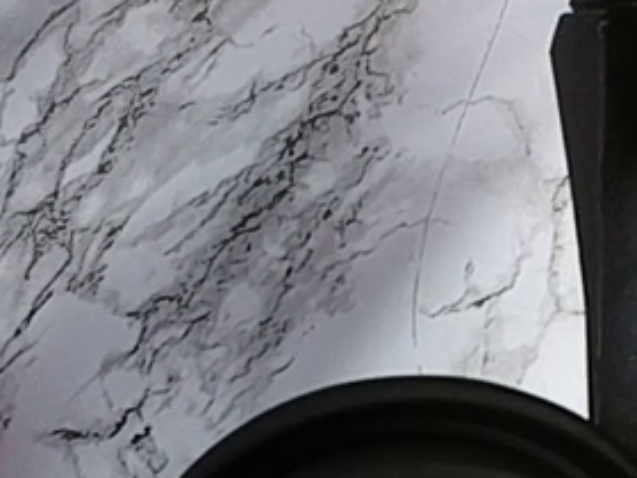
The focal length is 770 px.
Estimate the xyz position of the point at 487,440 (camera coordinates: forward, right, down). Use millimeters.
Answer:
(88, 20, 24)

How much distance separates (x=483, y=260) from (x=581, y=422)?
126 mm

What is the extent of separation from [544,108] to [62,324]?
0.508ft

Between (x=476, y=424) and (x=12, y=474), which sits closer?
(x=476, y=424)

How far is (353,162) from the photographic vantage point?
22.1 centimetres

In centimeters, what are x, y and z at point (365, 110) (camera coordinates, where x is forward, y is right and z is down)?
(22.4, 1.3, -3.8)

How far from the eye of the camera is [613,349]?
109 mm

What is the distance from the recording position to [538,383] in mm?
207

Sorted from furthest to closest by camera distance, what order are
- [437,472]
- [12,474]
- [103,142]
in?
[103,142] > [12,474] > [437,472]

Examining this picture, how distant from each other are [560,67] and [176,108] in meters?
0.136

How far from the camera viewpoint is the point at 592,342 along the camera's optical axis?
110 millimetres

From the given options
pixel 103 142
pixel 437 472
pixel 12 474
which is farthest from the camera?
pixel 103 142

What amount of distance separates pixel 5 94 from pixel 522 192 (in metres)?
0.160

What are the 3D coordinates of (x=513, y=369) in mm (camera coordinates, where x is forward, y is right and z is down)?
(208, 54, 36)

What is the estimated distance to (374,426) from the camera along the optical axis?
0.091 metres

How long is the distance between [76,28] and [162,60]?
1.26 inches

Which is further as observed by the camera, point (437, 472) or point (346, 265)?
point (346, 265)

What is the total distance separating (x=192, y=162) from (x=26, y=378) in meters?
0.078

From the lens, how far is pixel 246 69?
0.227m

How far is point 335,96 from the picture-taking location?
0.738ft

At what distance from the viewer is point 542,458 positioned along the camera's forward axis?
87 millimetres

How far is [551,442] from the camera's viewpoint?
0.089 metres

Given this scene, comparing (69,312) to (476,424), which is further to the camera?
(69,312)
